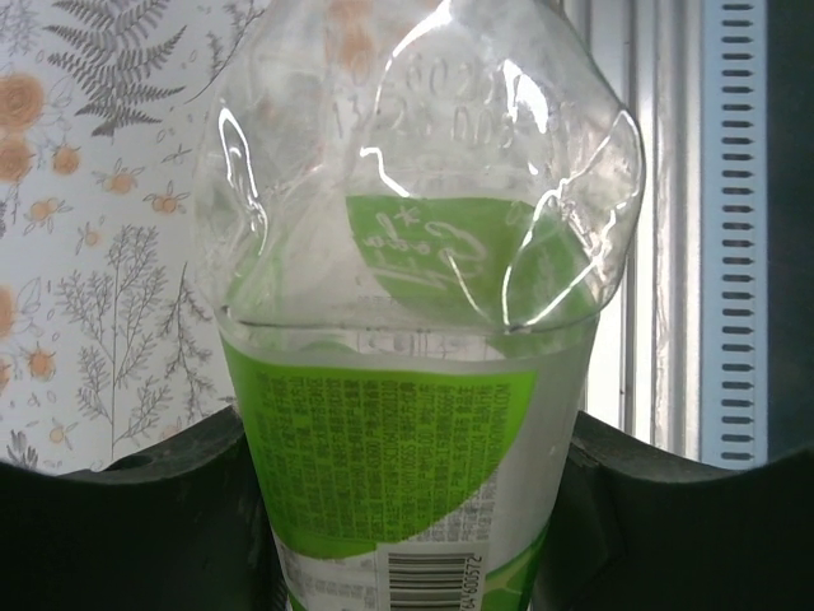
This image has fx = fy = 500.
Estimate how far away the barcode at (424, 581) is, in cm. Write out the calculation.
Actual size: about 1.5 cm
Edges: (387, 581), (482, 581)
Apparent size = 482 - 387 = 95 px
Depth = focal length * actual size / apparent size = 500 * 1.5 / 95 = 7.9 cm
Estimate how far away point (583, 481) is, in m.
0.073
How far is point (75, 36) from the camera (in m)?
0.344
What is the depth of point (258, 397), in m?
0.069
